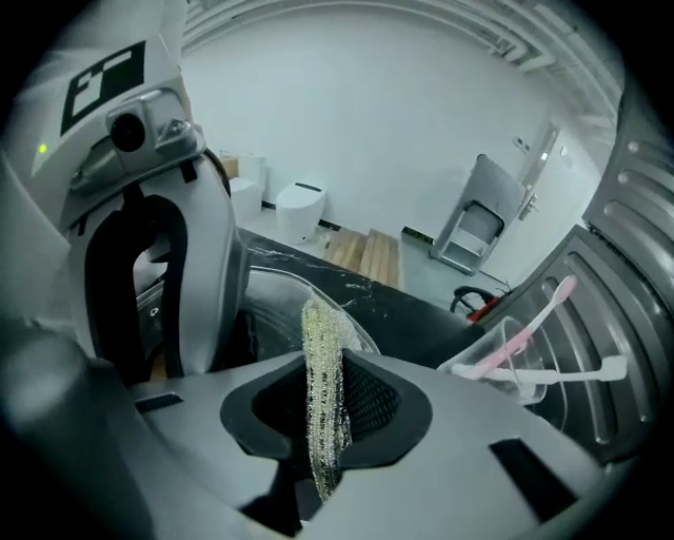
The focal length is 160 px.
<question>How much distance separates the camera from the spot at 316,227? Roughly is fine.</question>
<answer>The depth is 187 centimeters.</answer>
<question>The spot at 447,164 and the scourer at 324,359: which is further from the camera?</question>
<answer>That's the spot at 447,164.</answer>
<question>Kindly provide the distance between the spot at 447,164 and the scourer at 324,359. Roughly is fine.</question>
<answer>Close to 188 centimeters.</answer>
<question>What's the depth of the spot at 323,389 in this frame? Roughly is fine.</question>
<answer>Estimated at 7 centimeters.</answer>
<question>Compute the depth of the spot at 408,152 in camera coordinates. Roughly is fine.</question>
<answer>Roughly 126 centimeters.</answer>
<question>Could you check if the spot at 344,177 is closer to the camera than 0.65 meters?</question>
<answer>no</answer>
